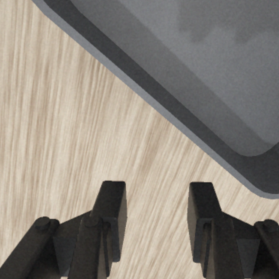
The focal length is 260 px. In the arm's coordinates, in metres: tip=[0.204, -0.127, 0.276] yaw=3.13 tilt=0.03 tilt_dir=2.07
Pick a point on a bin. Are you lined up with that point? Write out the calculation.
Bin: pixel (246, 55)
Going straight down, the gripper lands at: (156, 91)
Gap right in the picture: about 0.090 m
Gap up in the picture: about 0.039 m
Picture right, in the arm's axes = (cos(yaw), sin(yaw)) = (cos(3.13), sin(3.13)) = (-1.000, 0.012)
Picture up, in the arm's axes = (-sin(yaw), cos(yaw)) = (-0.012, -1.000)
Move = gap right * picture right + gap up * picture up = 0.090 * (-1.000, 0.012) + 0.039 * (-0.012, -1.000) = (-0.090, -0.038) m
Goal = tip + move = (0.204, -0.127) + (-0.090, -0.038) = (0.114, -0.165) m
Distance to move = sqrt((-0.090)^2 + (-0.038)^2) = 0.098 m
Lined up (within 0.02 m)? 0.098 >= 0.02, so no
